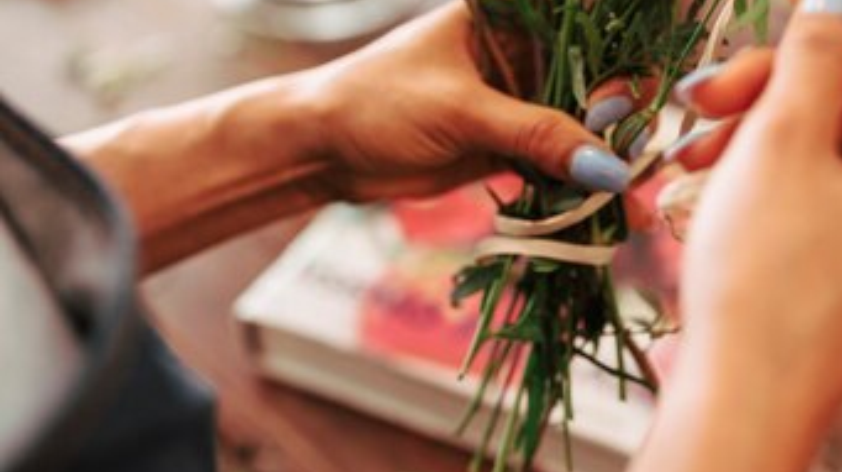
Where along the depth axis is the white book, counting from the camera, in mm?
The white book sits about 839 mm away.
What's the z-distance of the knotted twine seen at (601, 255) from the camera, in mm?
It's about 659 mm away.
How far from the camera would you say point (769, 253) is, in mm?
Roughly 532 mm.
Distance between the knotted twine seen at (601, 255) and the white book seen at (413, 337) please
Use mm.
~203 mm
How far off is point (282, 320) from whoever took this picture, in mm?
855 mm, roughly.
